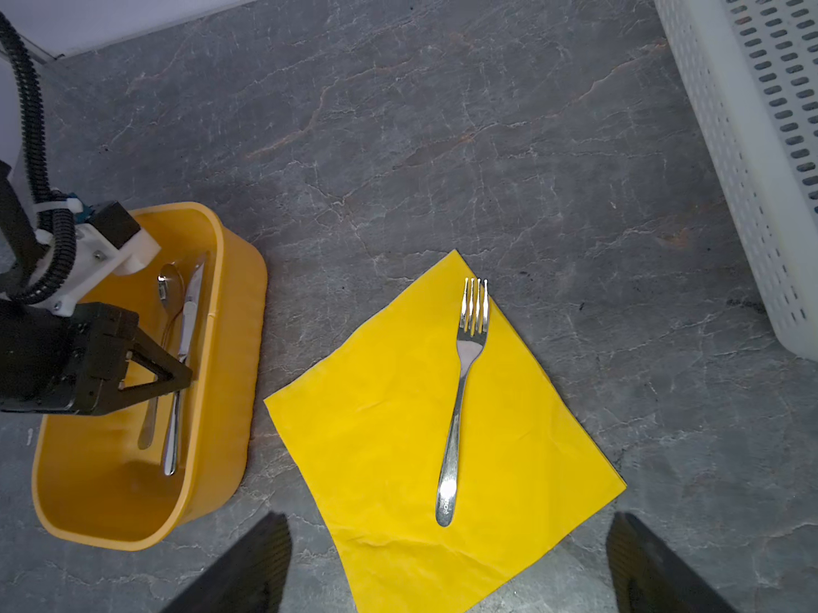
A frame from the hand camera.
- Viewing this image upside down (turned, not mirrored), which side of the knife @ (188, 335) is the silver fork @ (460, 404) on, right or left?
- Left
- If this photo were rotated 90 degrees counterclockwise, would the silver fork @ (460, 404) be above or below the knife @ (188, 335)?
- Above
